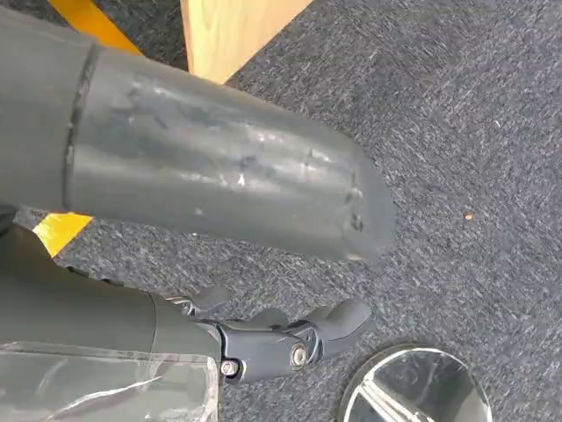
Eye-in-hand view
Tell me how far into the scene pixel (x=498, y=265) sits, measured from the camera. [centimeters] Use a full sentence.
The distance from the camera to pixel (x=498, y=265) is 79.7 centimeters.

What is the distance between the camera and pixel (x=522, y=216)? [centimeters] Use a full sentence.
Measured from the camera, pixel (x=522, y=216) is 81.6 centimeters away.

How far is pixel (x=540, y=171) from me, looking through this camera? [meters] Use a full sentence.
Pixel (x=540, y=171) lies at roughly 0.831 meters from the camera.

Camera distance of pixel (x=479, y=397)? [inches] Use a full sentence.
From where the picture was taken, pixel (x=479, y=397) is about 29.7 inches away.

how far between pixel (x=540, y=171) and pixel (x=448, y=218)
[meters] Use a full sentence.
Measured point to point, pixel (x=540, y=171) and pixel (x=448, y=218) are 0.247 meters apart.

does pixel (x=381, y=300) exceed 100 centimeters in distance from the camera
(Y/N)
N.

